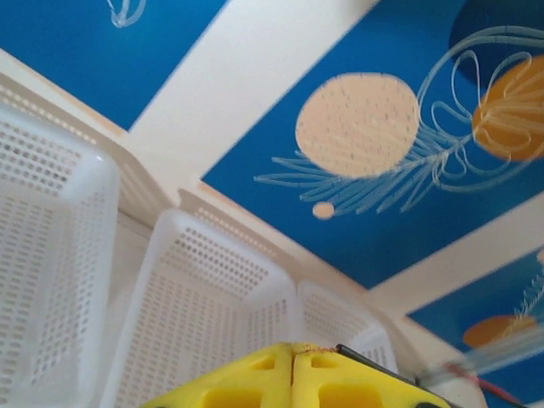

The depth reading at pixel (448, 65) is 49.4 cm.
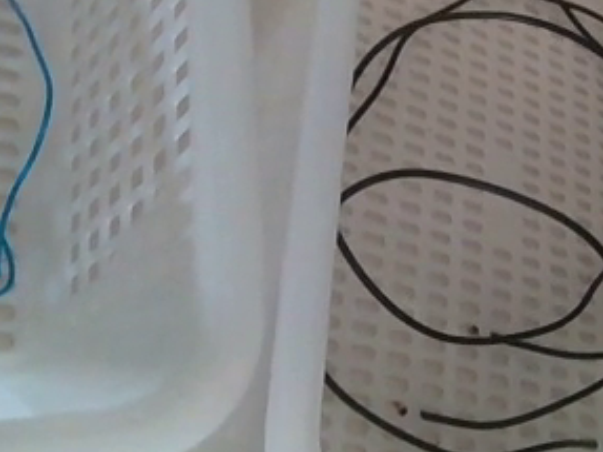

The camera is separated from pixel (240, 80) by 22.0 cm.
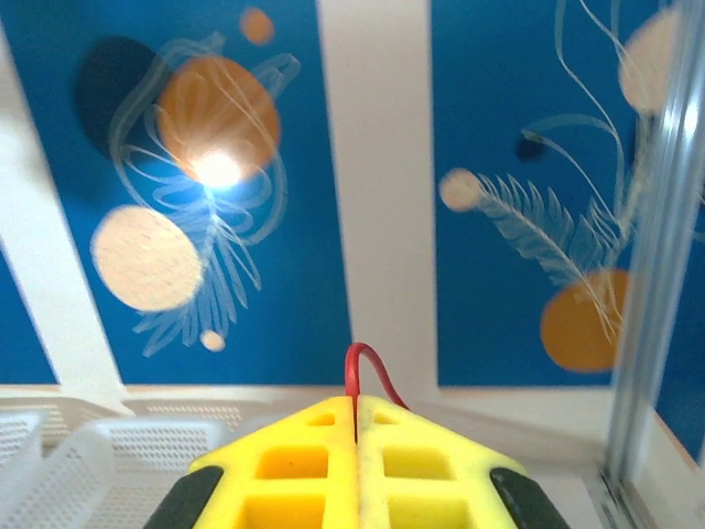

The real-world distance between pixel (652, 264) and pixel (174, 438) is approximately 73.3 cm.
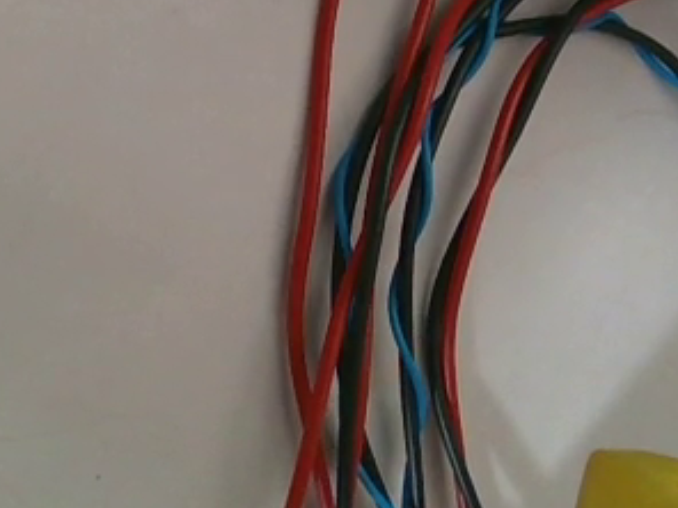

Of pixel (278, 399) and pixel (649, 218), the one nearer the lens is pixel (278, 399).
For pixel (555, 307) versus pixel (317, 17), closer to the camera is pixel (317, 17).
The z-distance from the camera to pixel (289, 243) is 18.2 cm.
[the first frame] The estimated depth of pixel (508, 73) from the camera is 49.8 cm.
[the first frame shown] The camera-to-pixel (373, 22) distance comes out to 46.6 cm.
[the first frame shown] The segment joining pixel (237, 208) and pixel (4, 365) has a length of 37.0 cm.
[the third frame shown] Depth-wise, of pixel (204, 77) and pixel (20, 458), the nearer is pixel (204, 77).
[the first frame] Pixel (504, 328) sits 86.9 cm from the camera.
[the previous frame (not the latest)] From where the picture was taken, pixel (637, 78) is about 47.7 cm away.
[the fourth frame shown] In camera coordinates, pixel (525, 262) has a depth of 22.1 cm.
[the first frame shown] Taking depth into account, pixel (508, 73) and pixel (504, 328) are 62.6 cm apart.
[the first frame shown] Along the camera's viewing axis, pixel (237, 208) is 66.2 cm out.
